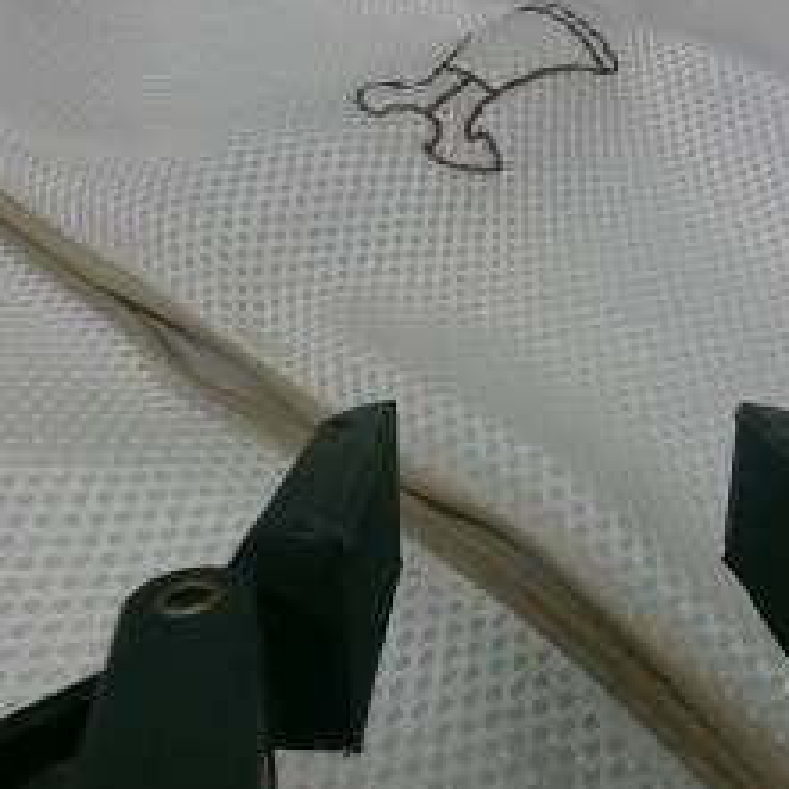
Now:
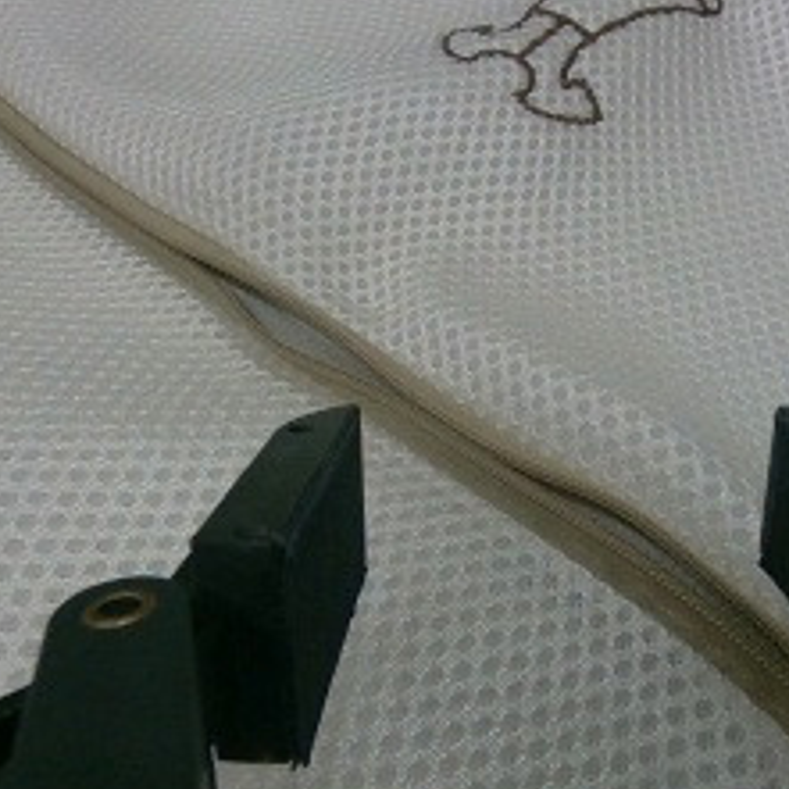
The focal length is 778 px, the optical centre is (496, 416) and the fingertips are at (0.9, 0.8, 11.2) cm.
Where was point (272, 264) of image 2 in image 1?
[191, 301]
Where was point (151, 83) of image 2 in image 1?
[80, 127]
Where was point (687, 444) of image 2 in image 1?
[561, 467]
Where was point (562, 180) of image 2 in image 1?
[465, 224]
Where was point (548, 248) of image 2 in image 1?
[450, 287]
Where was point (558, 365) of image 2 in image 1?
[449, 396]
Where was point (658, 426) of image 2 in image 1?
[535, 451]
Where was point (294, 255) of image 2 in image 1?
[212, 293]
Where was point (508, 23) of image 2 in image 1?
[419, 79]
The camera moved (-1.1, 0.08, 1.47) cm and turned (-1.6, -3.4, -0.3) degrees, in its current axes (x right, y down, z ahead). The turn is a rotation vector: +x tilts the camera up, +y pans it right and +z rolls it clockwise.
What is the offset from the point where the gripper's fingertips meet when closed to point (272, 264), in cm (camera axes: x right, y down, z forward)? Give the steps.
Match in image 1: (191, 301)
Lens distortion: small
Corrected for the turn = (191, 301) rotated by (1.6, 3.4, 0.3) degrees = (243, 280)
Shift in x = 243 − 272 = -29 px
Pixels from centre = 243 − 496 = -253 px
Depth = (focal length × move right − pixels from centre × move ahead) ÷ shift = (778 × (-1.1) − (-253) × 1.47) ÷ (-29) = (-855.8 − (-371.91)) ÷ (-29) = -483.89 ÷ (-29) = 16.7 cm
Right of the camera = (x − centre x) × depth ÷ focal length = (272 − 496) × 16.7 ÷ 778 = -4.8 cm
Down from the camera = (y − centre y) × depth ÷ focal length = (264 − 416) × 16.7 ÷ 778 = -3.3 cm
Offset = (right, down, depth) − fingertips = (-4.8, -3.3, 16.7) − (0.9, 0.8, 11.2) = (-5.7, -4.1, 5.5) cm
Between the fingers? no
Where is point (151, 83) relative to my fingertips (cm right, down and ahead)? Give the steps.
Match in image 1: (80, 127)
Lens distortion: small
Corrected for the turn = (80, 127) rotated by (1.6, 3.4, 0.3) degrees = (135, 109)
Shift in y = 109 − 83 = 26 px
Pixels from centre = 109 − 416 = -307 px
Depth = (focal length × move down − pixels from centre × move ahead) ÷ shift = (778 × 0.08 − (-307) × 1.47) ÷ 26 = (62.24 − (-451.29)) ÷ 26 = 513.53 ÷ 26 = 19.8 cm
Right of the camera = (x − centre x) × depth ÷ focal length = (151 − 496) × 19.8 ÷ 778 = -8.8 cm
Down from the camera = (y − centre y) × depth ÷ focal length = (83 − 416) × 19.8 ÷ 778 = -8.5 cm
Offset = (right, down, depth) − fingertips = (-8.8, -8.5, 19.8) − (0.9, 0.8, 11.2) = (-9.7, -9.3, 8.6) cm
Between the fingers? no
